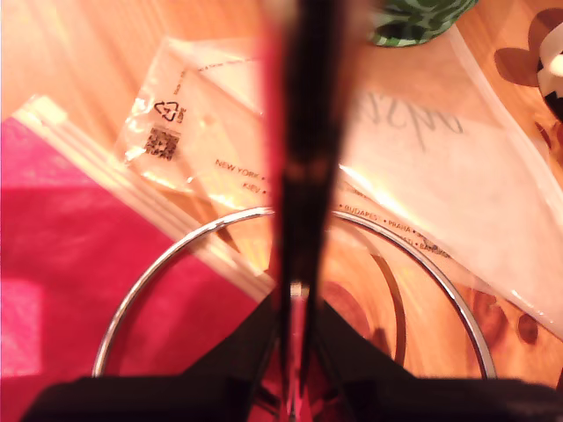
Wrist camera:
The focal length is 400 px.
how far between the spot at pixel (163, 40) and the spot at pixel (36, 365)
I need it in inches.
~5.7 inches
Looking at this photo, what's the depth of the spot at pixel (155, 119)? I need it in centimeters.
~17.6 centimeters
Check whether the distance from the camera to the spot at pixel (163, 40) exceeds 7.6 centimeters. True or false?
True
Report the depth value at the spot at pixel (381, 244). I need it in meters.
~0.195 meters
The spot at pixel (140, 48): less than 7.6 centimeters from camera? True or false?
False
